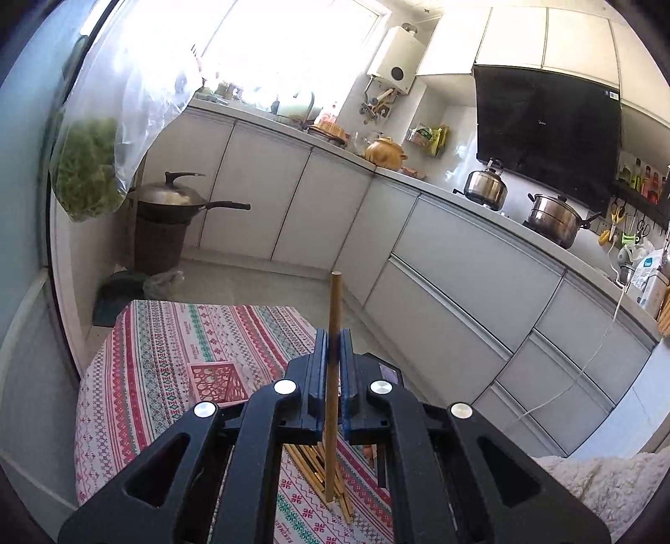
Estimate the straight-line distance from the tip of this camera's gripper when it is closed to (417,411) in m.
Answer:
0.067

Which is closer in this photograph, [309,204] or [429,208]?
[429,208]

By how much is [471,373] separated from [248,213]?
120.4 cm

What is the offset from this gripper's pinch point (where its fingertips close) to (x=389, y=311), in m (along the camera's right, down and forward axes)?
(0.255, 0.142, 1.059)

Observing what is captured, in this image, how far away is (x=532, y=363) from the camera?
2.005 ft

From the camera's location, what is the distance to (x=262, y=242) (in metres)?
1.327

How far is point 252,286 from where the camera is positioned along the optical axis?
1.263 metres

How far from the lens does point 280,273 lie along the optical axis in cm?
148.2

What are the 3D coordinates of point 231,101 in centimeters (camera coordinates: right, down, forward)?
(-66.8, -111.7, 130.3)

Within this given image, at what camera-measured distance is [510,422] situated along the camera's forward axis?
61.5 centimetres

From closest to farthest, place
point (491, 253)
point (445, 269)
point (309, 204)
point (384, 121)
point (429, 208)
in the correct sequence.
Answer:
point (491, 253)
point (445, 269)
point (429, 208)
point (309, 204)
point (384, 121)

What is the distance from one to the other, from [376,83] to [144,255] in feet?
6.167

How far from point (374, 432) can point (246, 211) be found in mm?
1264

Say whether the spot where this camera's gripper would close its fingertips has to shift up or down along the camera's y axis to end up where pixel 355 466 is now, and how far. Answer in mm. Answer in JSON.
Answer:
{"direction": "down", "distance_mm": 295}

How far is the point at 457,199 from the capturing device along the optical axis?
0.916 metres

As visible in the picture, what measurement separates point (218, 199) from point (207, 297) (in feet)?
1.503

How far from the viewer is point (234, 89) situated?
4.200 ft

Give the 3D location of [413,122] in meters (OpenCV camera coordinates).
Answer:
(0.558, -1.083, 1.560)

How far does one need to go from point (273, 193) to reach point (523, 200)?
1370 mm

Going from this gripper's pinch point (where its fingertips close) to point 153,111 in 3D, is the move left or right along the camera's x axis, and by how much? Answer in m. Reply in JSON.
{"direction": "left", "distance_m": 0.180}

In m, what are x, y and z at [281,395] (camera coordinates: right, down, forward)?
(-0.018, 0.040, 0.077)

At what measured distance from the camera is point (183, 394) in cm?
34.7

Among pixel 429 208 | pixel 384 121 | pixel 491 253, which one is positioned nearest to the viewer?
pixel 491 253

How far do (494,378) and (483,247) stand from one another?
0.469m

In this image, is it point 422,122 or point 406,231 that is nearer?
point 406,231

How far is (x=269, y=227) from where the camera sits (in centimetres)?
129.9

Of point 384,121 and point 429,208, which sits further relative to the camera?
point 384,121
